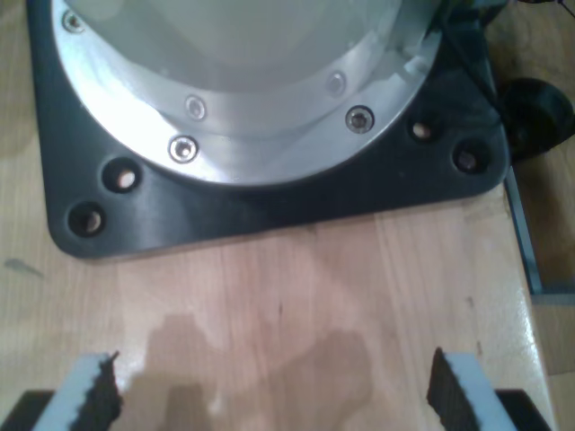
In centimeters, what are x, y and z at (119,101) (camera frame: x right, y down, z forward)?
(-5.1, -3.5, 16.6)

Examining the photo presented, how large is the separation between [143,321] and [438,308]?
9.3 cm

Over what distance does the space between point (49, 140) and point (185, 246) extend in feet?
0.180

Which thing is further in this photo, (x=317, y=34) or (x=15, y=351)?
(x=15, y=351)

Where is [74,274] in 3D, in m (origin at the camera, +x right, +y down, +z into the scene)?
(-0.068, 0.017, 0.175)

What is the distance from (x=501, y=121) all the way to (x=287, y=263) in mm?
81

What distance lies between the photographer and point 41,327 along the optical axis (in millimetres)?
173

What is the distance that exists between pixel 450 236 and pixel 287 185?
5.4 centimetres

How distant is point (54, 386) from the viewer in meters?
0.170

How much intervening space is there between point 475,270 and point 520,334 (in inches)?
0.92

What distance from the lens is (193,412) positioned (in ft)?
0.552

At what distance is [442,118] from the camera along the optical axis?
17.5 cm

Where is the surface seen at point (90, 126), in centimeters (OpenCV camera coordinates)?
(-6.3, -3.0, 17.7)

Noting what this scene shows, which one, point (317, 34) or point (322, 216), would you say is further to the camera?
point (322, 216)

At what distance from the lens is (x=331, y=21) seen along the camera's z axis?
0.395 ft

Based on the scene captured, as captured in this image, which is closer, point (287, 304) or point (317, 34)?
point (317, 34)

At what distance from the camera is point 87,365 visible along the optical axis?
116mm

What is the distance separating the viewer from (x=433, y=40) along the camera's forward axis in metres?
0.165

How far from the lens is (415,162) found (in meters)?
0.173

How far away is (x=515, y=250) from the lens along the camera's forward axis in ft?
0.571

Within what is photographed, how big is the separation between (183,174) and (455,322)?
0.095 metres
